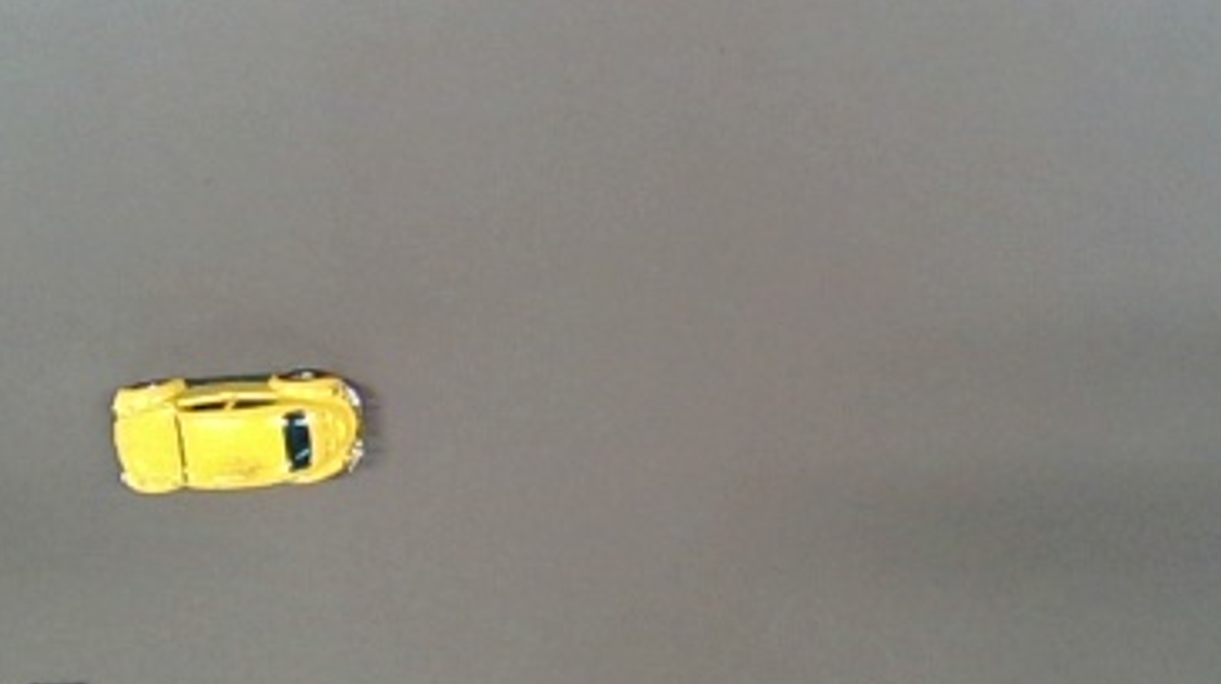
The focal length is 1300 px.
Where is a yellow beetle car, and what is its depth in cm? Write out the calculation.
Pixel: (246, 430)
Edges: (115, 441), (359, 423)
Span in the image = sqrt((359 - 115)^2 + (441 - 423)^2) = 245 px
Physical span: about 10.4 cm
Distance = focal length * physical span / span in the image = 1300 * 10.4 / 245 = 55.2 cm
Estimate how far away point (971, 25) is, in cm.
53.3
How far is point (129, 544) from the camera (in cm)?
58.6
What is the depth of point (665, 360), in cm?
56.1
